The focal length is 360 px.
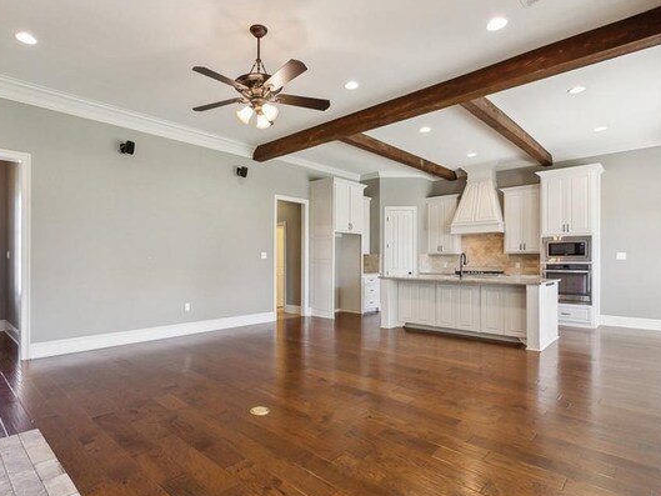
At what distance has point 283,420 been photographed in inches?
105

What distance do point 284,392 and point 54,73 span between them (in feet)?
13.3

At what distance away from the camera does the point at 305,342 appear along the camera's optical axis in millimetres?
5133

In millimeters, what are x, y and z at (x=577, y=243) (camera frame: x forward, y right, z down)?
(6637, 4270, -78)

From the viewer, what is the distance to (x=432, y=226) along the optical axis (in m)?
8.56

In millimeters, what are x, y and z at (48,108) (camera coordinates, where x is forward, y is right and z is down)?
(4156, -3381, -1671)

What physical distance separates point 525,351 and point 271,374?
3.33 m

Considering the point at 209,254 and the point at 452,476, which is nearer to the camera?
the point at 452,476

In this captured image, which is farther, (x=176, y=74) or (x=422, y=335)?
(x=422, y=335)

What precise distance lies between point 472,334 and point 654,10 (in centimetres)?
422

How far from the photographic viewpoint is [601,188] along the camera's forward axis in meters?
6.90

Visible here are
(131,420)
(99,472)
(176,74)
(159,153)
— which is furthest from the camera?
(159,153)

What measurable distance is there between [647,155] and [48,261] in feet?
30.1

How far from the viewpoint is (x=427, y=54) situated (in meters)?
3.57

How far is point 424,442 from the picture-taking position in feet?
7.92

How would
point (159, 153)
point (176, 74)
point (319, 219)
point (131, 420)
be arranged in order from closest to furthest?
1. point (131, 420)
2. point (176, 74)
3. point (159, 153)
4. point (319, 219)

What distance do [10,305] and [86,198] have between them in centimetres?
261

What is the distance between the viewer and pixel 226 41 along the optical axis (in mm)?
3228

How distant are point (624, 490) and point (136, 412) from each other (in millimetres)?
3135

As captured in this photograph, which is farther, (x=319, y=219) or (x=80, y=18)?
(x=319, y=219)

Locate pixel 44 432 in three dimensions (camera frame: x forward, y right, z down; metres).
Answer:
(2.36, -1.98, 1.28)

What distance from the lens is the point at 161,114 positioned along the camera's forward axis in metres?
4.86

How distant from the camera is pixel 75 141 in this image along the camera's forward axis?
439 cm
